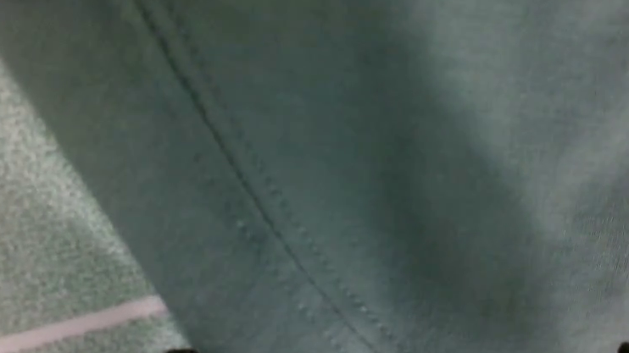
Please report the distance between the lens and pixel <494, 172>.
A. 7.7 in
B. 11.4 in
C. 5.1 in
C.
Distance from pixel <118, 145> to pixel <246, 55>?
A. 0.9 in
B. 0.2 in
C. 0.3 in
D. 0.5 in
A.
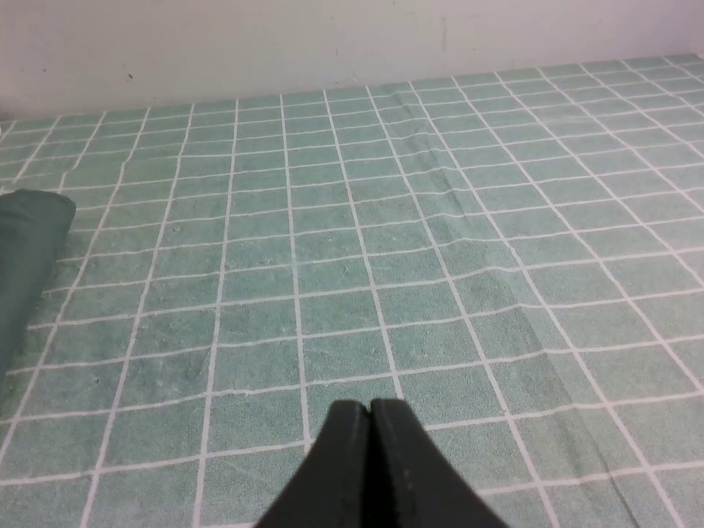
Please report the distance between the lens and pixel <232, 240>.
A. 12.9 in
B. 5.8 in
C. 19.3 in
D. 8.6 in
C.
Distance from pixel <132, 31> to pixel <686, 440>?
A. 11.7 in
B. 25.5 in
B.
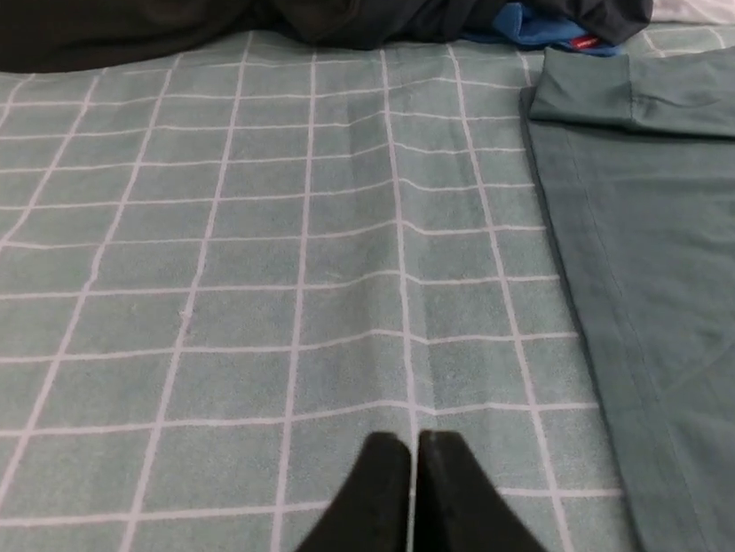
Please report the distance between the lens and pixel <262, 129>.
A. 36.9 in
B. 19.1 in
B.
Distance from pixel <593, 477> to pixel <262, 129>?
A. 11.8 in
B. 17.7 in
A.
